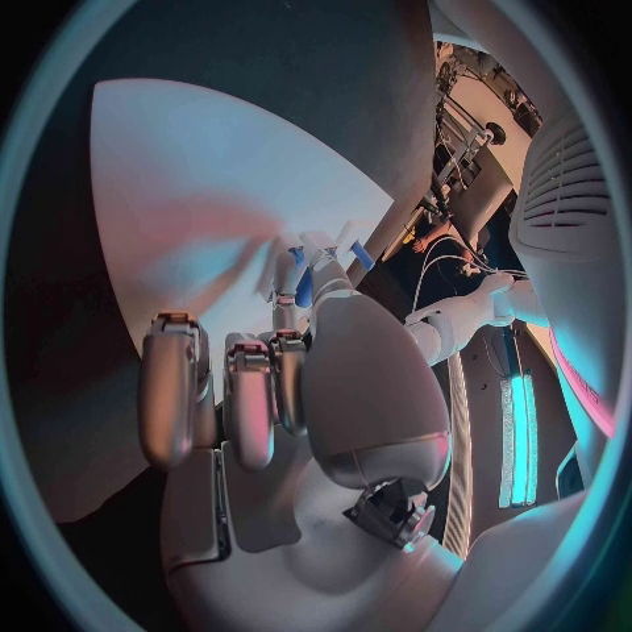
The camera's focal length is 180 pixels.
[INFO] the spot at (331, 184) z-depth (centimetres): 12.8
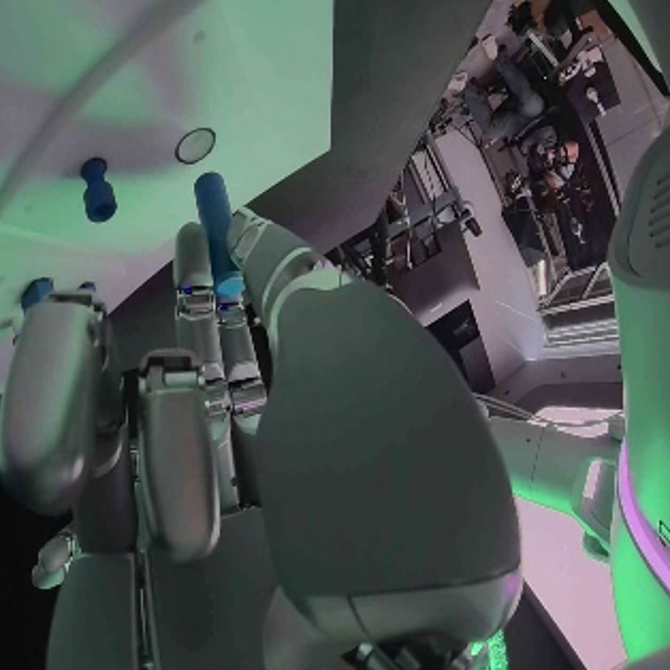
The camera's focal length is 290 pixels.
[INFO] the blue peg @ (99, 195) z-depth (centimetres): 8.1
